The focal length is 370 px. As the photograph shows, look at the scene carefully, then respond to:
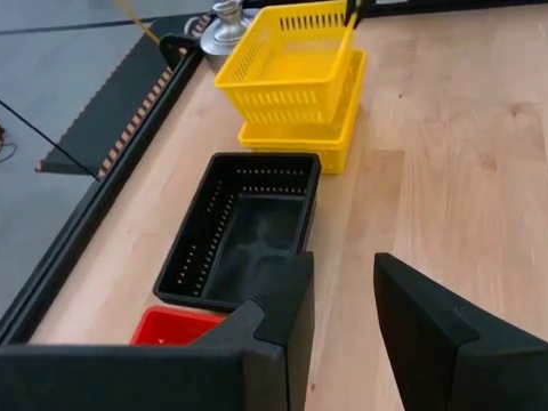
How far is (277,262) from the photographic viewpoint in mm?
370

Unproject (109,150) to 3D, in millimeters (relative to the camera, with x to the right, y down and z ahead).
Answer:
(-833, -282, 1968)

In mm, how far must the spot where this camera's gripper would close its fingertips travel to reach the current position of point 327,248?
259

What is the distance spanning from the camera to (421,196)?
36.6 centimetres

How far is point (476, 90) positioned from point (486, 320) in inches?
17.73

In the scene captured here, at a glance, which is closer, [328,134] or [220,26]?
[328,134]

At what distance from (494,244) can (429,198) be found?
0.076 m

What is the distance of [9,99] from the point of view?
8.586 feet

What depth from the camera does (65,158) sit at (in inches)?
82.38

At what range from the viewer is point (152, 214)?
1.514ft

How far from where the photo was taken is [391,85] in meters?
0.475

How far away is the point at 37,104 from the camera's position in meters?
2.475

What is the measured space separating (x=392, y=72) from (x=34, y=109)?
8.509 ft

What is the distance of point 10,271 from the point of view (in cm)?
170.5

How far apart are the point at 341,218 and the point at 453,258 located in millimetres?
115

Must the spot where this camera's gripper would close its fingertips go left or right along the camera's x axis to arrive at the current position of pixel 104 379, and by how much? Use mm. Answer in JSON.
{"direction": "left", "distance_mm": 37}

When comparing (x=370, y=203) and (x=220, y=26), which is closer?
(x=370, y=203)

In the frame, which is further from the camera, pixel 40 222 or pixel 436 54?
pixel 40 222

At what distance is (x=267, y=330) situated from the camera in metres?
0.063

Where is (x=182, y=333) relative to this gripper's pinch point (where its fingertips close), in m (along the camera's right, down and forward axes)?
(-0.094, 0.084, 0.197)

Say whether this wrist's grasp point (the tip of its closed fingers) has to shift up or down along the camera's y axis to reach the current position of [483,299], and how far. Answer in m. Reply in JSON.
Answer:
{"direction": "down", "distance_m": 0.059}

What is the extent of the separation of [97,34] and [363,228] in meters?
3.140

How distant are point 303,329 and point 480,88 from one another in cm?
45.9

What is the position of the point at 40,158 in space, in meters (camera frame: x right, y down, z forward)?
(-1.283, -0.262, 2.164)

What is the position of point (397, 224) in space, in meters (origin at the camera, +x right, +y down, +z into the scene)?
(0.123, 0.019, 0.356)

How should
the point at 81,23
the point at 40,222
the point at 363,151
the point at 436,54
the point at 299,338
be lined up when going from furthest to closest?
the point at 81,23 > the point at 40,222 > the point at 436,54 > the point at 363,151 > the point at 299,338

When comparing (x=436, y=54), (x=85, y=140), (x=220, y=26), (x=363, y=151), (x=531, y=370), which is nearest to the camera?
(x=531, y=370)
